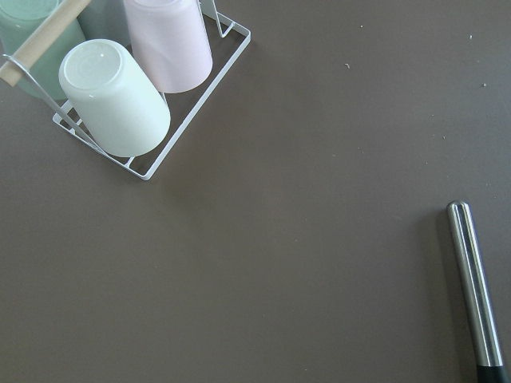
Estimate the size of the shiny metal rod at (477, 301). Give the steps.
Real span ≈ 17.2 cm
Edge pixels: (457, 201), (490, 366)
Apparent span = √((490 - 457)² + (366 - 201)²) = 168 px
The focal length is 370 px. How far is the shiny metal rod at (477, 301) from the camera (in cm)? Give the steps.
Depth = focal length × real span / apparent span = 370 × 17.2 / 168 = 37.9 cm
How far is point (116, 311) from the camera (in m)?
0.391
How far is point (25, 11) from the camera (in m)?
0.290
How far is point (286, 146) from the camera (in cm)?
44.5
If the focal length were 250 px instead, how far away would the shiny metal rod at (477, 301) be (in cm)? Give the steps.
Depth = focal length × real span / apparent span = 250 × 17.2 / 168 = 25.6 cm
